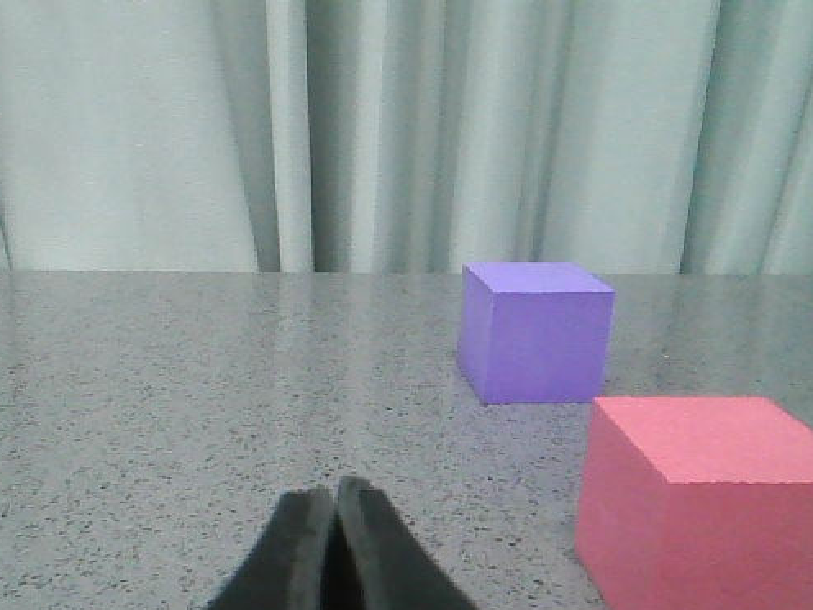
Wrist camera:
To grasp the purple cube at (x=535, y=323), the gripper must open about 7.8 centimeters.
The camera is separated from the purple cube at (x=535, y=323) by 39.5 centimeters.
